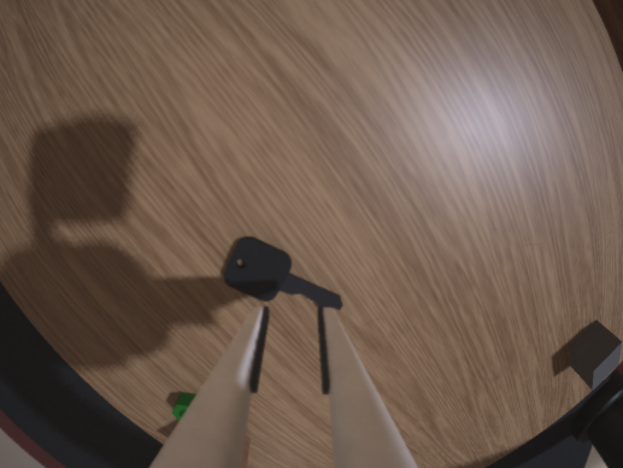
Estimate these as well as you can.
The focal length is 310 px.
Question: I'd like the distance from the camera to the key at pixel 271,274.
Answer: 12.1 cm

Question: Estimate depth: the block at pixel 595,354.
Answer: 13.2 cm

Question: Distance of point 300,15 from the lens?
Answer: 9.3 cm

Question: From the camera, how far is point 109,136?
Answer: 10.2 cm

Question: From the camera, how far is point 335,130?
Answer: 10.7 cm

